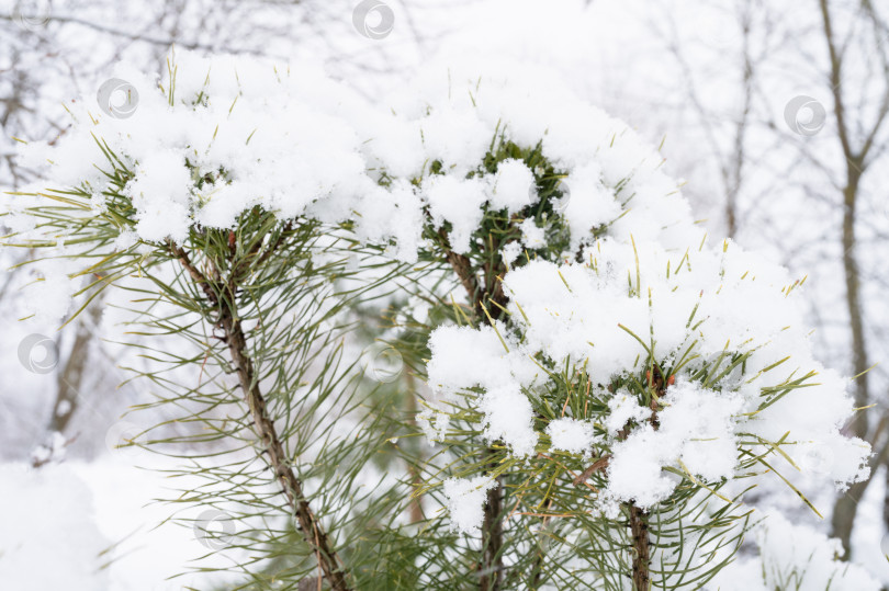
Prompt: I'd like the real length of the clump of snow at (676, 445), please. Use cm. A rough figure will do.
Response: 7 cm

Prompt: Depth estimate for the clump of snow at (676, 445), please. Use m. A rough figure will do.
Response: 0.30 m

